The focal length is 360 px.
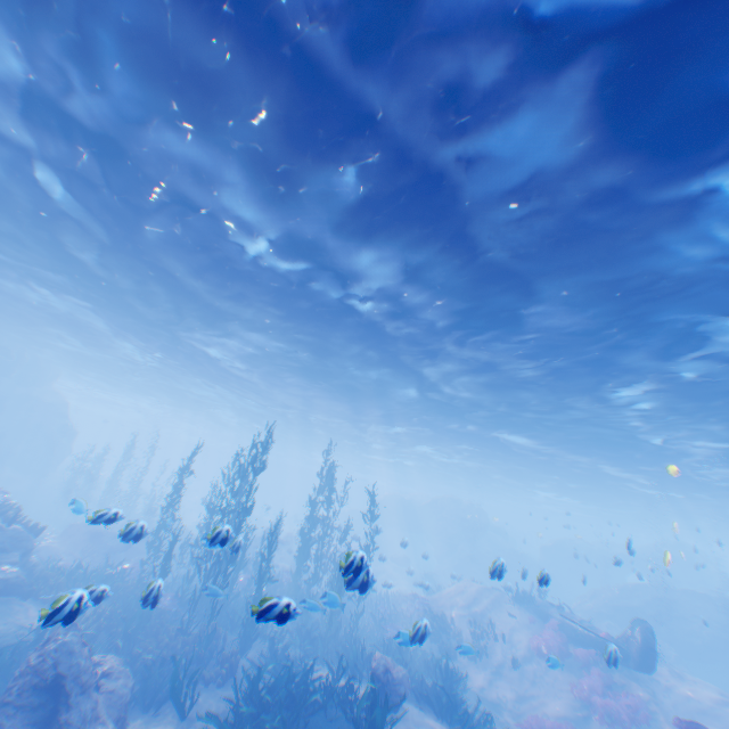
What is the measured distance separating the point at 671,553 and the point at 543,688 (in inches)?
1304

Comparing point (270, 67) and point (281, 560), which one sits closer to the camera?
point (270, 67)

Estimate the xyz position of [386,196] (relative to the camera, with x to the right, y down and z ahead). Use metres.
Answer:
(0.52, -3.94, 8.55)

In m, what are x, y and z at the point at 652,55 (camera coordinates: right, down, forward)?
(4.15, -4.46, 5.25)

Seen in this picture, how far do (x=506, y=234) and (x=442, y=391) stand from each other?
38.7ft

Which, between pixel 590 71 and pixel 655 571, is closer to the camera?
pixel 590 71

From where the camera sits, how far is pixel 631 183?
277 inches

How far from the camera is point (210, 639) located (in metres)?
12.4

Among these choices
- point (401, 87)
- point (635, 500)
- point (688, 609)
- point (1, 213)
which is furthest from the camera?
point (635, 500)

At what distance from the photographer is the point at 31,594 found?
1284 cm

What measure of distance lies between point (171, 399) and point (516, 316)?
38233mm

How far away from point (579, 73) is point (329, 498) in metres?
17.9

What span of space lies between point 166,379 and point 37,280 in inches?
584

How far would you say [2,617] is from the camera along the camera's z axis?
11258mm

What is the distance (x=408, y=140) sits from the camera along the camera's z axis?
720cm

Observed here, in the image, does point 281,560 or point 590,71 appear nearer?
point 590,71

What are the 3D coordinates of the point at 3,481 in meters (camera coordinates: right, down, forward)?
(-29.13, 9.43, 29.45)

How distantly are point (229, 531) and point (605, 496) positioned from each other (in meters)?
42.5

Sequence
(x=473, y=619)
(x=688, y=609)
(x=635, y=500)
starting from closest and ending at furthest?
(x=473, y=619)
(x=688, y=609)
(x=635, y=500)

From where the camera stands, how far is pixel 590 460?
86.3 feet

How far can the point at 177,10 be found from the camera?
5996 mm

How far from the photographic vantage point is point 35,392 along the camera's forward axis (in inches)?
1292

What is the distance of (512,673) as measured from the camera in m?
16.0
